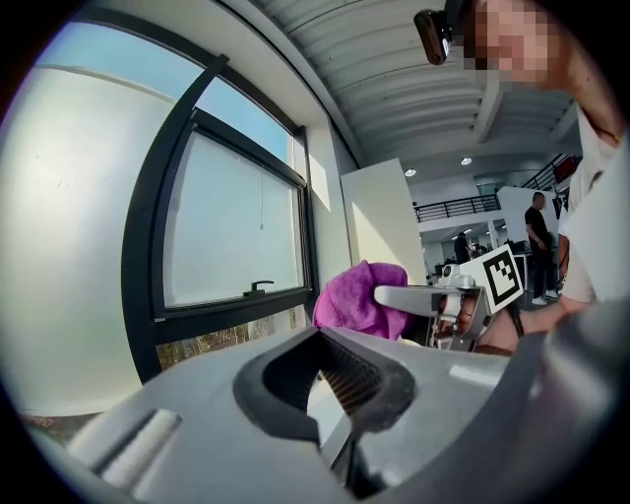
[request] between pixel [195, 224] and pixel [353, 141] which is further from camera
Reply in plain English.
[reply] Of the pair pixel [195, 224] and pixel [353, 141], the one farther out is pixel [353, 141].
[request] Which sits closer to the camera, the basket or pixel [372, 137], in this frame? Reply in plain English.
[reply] I can't tell, because I don't see any basket.
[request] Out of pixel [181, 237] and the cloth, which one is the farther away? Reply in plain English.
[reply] Of the pair pixel [181, 237] and the cloth, the one farther out is pixel [181, 237].
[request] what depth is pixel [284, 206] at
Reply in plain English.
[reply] Measured from the camera, pixel [284, 206] is 100.7 centimeters away.
